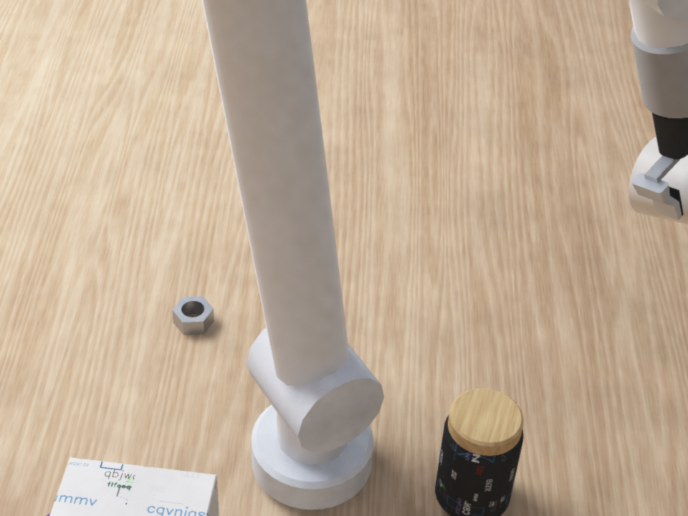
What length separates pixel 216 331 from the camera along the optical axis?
3.686 ft

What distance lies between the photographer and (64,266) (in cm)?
117.7

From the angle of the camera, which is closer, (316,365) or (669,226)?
(316,365)

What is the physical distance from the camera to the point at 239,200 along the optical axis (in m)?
1.257

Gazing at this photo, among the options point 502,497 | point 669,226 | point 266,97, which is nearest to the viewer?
point 266,97

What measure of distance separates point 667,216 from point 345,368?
33.0 centimetres

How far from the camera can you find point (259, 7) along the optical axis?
2.174ft

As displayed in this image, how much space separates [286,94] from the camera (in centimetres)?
71.1

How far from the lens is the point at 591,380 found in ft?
3.602

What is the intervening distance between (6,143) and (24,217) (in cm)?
12.3

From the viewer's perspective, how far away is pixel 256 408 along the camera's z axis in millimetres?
1060

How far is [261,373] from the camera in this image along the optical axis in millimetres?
942

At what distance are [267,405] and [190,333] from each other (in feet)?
0.353

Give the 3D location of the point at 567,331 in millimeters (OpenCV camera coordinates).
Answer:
(205, 67, 1141)

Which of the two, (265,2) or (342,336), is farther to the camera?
(342,336)

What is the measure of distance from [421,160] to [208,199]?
0.757 ft

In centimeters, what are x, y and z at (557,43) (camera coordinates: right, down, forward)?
(25.6, -25.7, 148.9)

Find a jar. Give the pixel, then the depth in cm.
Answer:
[479, 454], 92.1 cm
